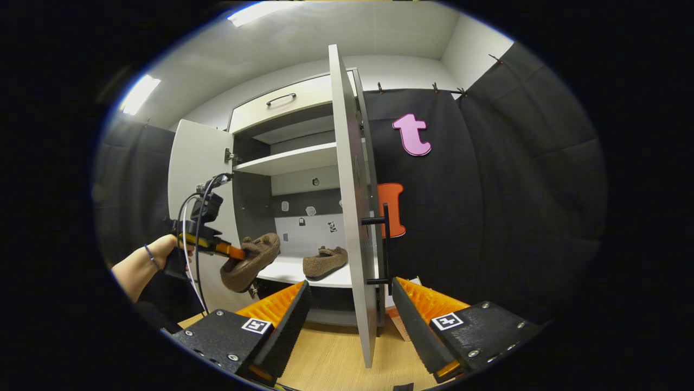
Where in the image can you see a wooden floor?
(336,358)

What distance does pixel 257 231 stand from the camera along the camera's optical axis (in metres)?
0.670

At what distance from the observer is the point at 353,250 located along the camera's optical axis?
18.4 cm

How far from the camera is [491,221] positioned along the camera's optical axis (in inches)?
26.24

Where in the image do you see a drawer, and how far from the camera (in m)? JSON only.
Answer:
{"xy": [281, 106], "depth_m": 0.490}

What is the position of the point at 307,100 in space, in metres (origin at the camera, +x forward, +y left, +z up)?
(0.471, 0.132, 0.370)

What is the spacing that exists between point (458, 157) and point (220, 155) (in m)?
1.085

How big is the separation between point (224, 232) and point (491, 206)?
118.7 cm

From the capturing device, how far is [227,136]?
507 mm

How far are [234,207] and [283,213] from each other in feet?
0.931

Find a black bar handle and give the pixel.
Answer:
(385, 244)

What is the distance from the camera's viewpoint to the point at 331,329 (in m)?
0.586

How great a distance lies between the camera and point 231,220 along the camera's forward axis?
1.699ft

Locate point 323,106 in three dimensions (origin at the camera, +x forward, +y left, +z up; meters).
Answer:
(0.483, 0.077, 0.341)

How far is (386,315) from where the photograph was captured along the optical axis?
413 millimetres

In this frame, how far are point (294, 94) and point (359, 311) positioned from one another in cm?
67.1

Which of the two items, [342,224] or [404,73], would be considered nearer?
[342,224]

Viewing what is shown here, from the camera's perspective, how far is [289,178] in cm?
80.3

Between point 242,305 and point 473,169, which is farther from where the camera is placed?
point 473,169

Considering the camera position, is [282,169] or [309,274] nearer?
[309,274]
